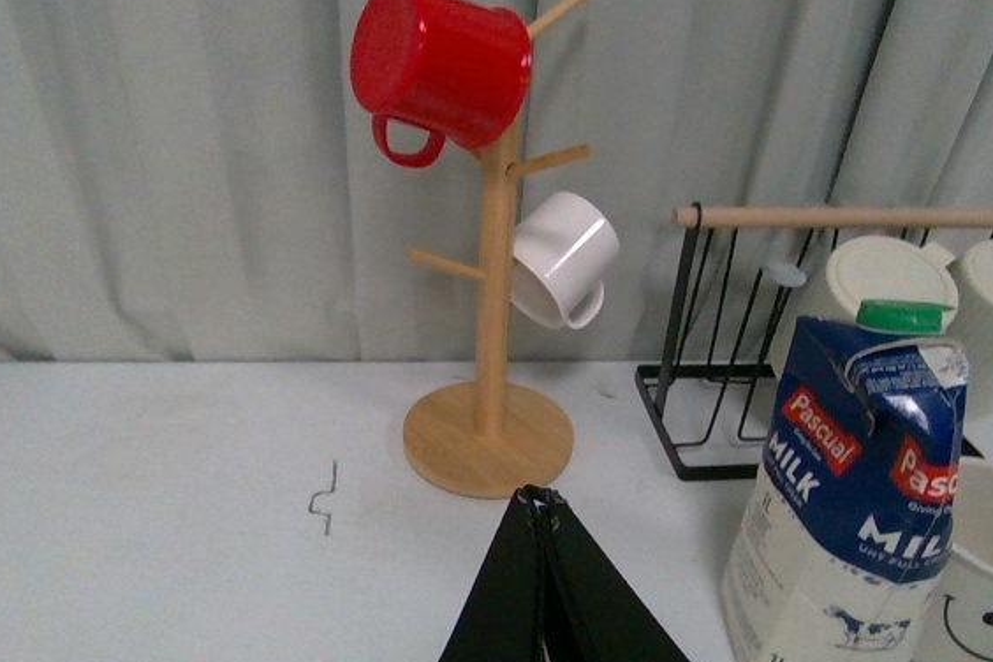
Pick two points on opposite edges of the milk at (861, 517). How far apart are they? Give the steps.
Physical size ≈ 9.1 cm
Edges: (753, 487), (953, 544)
Apparent size = √((953 − 753)² + (544 − 487)²) = 208 px
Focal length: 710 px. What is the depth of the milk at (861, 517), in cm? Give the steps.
Distance from the camera = focal length × physical size ÷ apparent size = 710 × 9.1 ÷ 208 = 31.1 cm
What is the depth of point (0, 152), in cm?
47.4
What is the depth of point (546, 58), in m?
0.45
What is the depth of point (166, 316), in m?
0.57
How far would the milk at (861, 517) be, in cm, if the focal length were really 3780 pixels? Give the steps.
Distance from the camera = focal length × physical size ÷ apparent size = 3780 × 9.1 ÷ 208 = 165.4 cm
